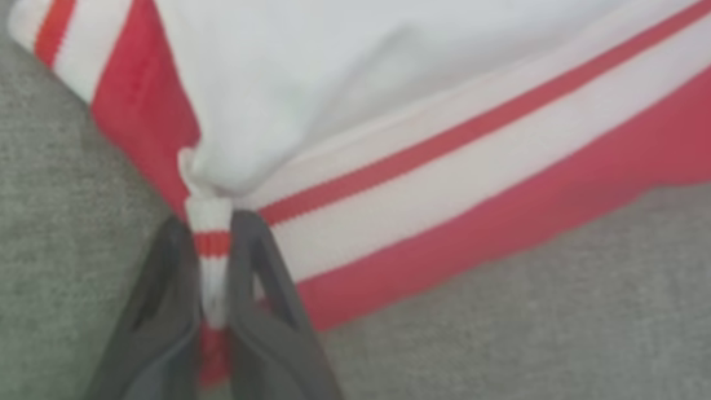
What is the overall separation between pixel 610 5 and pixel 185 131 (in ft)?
0.26

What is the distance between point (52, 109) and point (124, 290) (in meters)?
0.03

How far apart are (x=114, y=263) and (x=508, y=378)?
74 mm

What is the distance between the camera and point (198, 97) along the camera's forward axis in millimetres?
93

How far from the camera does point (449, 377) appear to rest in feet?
0.38

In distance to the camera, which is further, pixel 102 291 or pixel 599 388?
pixel 599 388

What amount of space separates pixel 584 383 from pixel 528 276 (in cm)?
2.4

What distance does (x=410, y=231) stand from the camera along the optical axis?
11.1 cm

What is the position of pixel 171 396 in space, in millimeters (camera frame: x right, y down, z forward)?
(-21, 22, 70)

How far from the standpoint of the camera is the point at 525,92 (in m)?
0.12

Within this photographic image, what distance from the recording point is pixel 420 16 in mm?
105

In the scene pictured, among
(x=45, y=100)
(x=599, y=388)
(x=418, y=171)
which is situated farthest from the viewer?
(x=599, y=388)

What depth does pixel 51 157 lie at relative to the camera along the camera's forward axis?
0.09 m

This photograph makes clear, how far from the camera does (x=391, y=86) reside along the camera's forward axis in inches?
4.16

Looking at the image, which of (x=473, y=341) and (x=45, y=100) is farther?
(x=473, y=341)

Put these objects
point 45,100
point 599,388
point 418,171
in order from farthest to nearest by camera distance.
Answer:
point 599,388, point 418,171, point 45,100

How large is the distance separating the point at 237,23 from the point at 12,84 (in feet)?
0.12

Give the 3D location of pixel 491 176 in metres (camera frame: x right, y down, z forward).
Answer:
(0.023, -0.004, 0.116)

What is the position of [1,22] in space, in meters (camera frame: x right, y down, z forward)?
(-0.053, -0.027, 0.088)

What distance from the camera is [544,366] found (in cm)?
12.6

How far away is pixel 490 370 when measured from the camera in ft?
0.40

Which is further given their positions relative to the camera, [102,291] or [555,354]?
[555,354]
